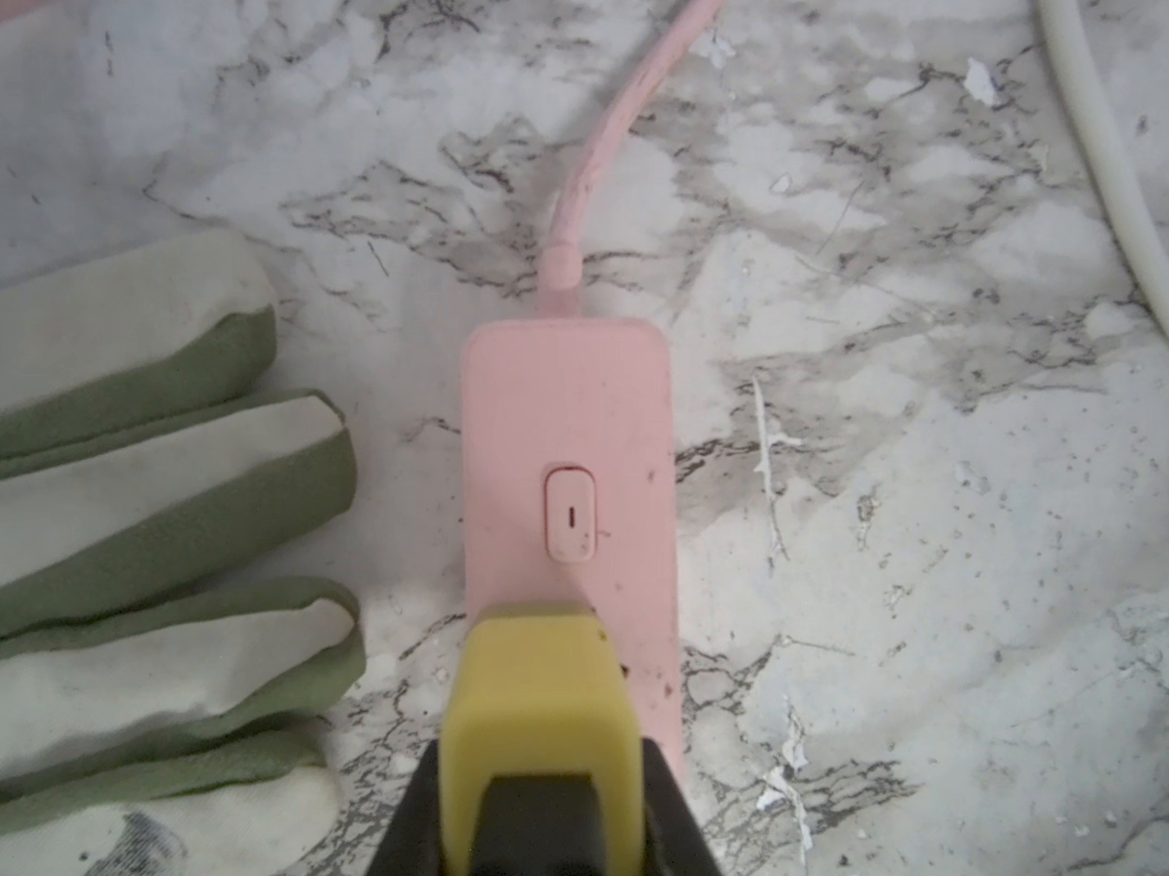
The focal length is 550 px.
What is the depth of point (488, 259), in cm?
14.1
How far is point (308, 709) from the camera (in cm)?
12.7
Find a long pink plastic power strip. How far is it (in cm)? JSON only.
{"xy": [560, 250], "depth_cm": 13.1}
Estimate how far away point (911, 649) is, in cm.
15.4
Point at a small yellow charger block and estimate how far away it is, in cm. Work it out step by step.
Pixel: (539, 715)
Edges: (439, 768), (642, 768)
Span in pixels = 642 - 439 = 203 px
Physical span ≈ 2.6 cm
Depth = focal length * physical span / span in pixels = 550 * 2.6 / 203 = 7.0 cm
